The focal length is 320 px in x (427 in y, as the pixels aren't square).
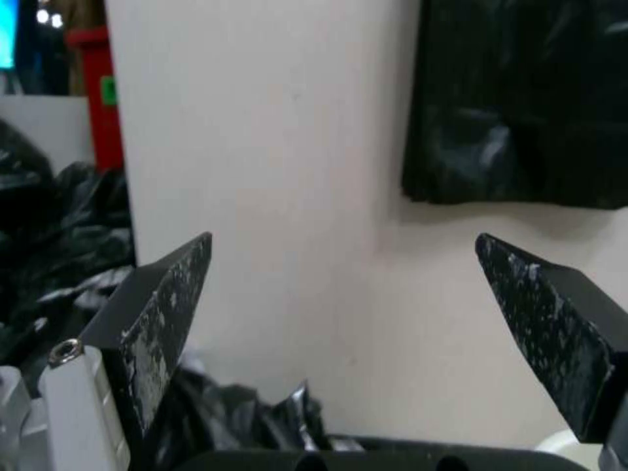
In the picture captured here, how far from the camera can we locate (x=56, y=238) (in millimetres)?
495

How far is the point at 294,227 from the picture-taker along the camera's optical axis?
0.50 m

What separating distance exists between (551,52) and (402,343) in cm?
36.1

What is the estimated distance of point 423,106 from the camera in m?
0.40

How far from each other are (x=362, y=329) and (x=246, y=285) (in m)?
0.20

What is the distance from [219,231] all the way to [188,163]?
0.09m

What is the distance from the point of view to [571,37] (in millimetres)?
376

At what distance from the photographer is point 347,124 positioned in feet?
1.51

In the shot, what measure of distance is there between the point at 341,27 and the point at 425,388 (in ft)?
1.47

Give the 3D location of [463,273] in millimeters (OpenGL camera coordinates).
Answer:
(228, -41, -496)

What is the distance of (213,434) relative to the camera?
33.8 cm

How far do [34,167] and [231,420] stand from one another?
0.46m

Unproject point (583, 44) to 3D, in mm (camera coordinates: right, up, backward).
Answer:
(313, 170, -375)

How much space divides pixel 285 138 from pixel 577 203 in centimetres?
40.1

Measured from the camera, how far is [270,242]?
0.51m

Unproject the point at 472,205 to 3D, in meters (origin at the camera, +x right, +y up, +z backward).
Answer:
(0.231, 0.035, -0.473)

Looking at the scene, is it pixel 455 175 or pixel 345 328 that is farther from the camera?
pixel 345 328

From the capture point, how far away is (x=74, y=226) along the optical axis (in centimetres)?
50.8

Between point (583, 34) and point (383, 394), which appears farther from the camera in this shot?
point (383, 394)

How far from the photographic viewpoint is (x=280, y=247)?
0.51 metres
